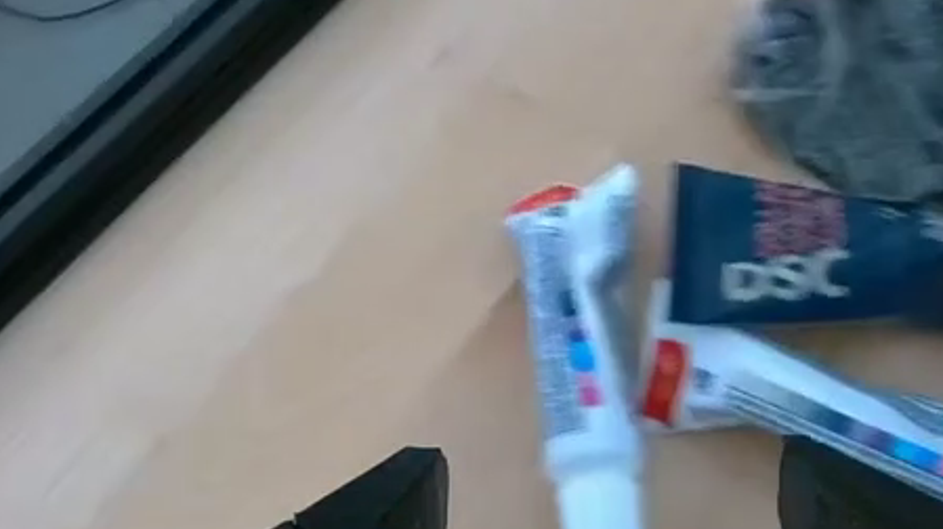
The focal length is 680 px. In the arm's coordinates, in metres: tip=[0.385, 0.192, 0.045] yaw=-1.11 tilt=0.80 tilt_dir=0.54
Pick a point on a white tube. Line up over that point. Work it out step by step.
White tube: pixel (568, 221)
Where the gripper would land: (610, 494)
Offset right in the image ≈ -0.007 m
Offset up in the image ≈ 0.064 m
Image right, in the arm's axes = (cos(yaw), sin(yaw)) = (cos(-1.11), sin(-1.11)) = (0.445, -0.896)
Image up, in the arm's axes = (-sin(yaw), cos(yaw)) = (0.896, 0.445)
Move = offset right × image right + offset up × image up = -0.007 × (0.445, -0.896) + 0.064 × (0.896, 0.445) = (0.054, 0.035) m
Target = tip + move = (0.385, 0.192) + (0.054, 0.035) = (0.439, 0.227) m
Distance to move = √(0.054² + 0.035²) = 0.064 m
Lined up already (within 0.02 m)? 0.064 ≥ 0.02, so no
